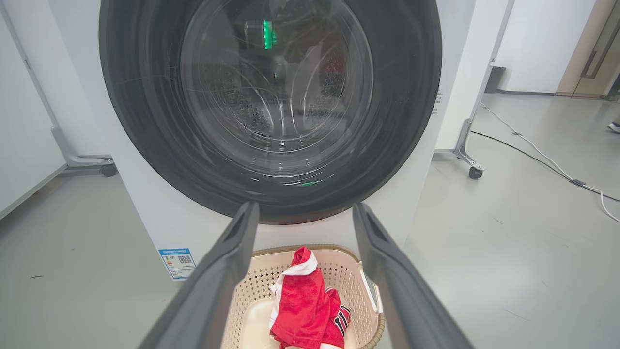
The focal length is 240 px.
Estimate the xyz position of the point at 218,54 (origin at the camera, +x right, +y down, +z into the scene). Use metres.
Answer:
(-0.140, -0.207, 0.353)

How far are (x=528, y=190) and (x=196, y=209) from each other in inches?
51.41

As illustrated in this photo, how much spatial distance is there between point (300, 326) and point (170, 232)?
0.320 meters

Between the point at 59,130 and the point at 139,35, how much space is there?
41.97 inches

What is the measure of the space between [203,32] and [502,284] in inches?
33.96

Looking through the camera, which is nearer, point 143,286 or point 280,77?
point 280,77

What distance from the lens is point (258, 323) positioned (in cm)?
51.1

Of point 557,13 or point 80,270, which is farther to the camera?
point 557,13

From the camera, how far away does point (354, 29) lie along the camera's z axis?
328 millimetres

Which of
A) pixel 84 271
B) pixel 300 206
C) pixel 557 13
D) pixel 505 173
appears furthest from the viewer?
pixel 557 13

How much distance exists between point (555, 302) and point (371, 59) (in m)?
0.743

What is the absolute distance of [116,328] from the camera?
49.7 centimetres

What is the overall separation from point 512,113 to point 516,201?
1741 mm

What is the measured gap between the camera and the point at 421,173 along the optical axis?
1.581 ft

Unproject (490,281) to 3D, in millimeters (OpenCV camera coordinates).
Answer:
(480, 243, 622)

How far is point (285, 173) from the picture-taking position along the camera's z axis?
448mm

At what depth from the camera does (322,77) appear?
15.02 inches

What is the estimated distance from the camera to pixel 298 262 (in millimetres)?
467

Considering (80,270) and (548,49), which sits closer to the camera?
(80,270)

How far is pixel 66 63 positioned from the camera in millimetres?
807

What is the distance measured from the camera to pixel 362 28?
0.319 m

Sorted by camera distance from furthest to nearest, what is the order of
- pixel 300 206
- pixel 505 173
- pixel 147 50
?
1. pixel 505 173
2. pixel 300 206
3. pixel 147 50

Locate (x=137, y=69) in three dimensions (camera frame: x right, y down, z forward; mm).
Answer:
(-231, -162, 306)
